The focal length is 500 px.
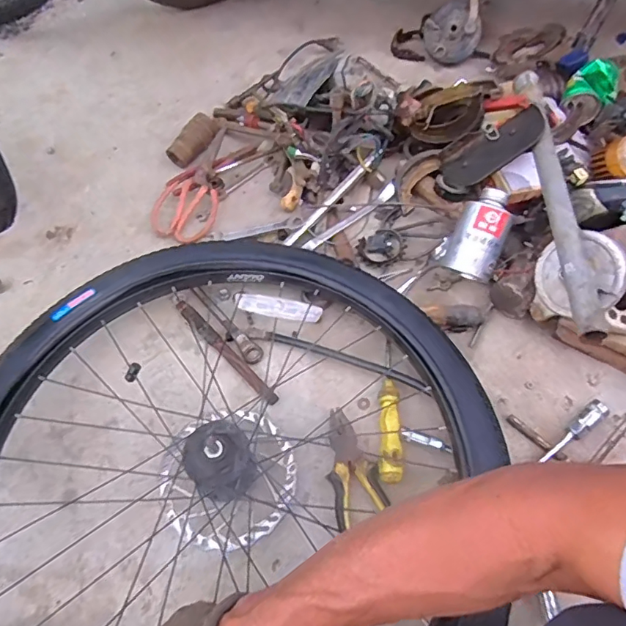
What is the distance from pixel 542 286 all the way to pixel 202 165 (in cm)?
52.2

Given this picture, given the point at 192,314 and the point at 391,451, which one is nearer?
the point at 391,451

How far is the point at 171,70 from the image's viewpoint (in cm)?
94.7

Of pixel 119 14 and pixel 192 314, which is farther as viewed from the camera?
pixel 119 14

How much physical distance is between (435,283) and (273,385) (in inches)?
10.32

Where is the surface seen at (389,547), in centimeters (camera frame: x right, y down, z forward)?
(4.9, 14.9, 31.5)

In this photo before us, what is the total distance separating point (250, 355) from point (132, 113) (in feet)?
1.785

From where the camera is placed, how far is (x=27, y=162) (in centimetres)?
83.9

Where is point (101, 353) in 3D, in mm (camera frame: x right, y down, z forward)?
(-271, 52, 633)

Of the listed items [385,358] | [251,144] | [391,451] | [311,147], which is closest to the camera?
[391,451]

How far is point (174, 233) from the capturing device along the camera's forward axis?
0.746m

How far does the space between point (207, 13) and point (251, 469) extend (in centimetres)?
95.3

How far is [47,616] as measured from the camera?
0.540 m

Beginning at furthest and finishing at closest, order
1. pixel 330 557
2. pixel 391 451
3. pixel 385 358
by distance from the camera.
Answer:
1. pixel 385 358
2. pixel 391 451
3. pixel 330 557

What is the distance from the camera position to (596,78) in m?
0.714

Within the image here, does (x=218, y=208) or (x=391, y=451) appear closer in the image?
(x=391, y=451)

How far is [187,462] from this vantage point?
488mm

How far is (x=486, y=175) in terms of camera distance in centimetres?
67.6

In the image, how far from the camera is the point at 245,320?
2.186 ft

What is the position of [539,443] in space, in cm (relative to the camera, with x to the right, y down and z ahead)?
(26.0, 15.0, 56.8)

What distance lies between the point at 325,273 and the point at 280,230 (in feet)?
0.465

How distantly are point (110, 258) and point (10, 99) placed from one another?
0.436 meters

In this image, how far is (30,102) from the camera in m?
0.903
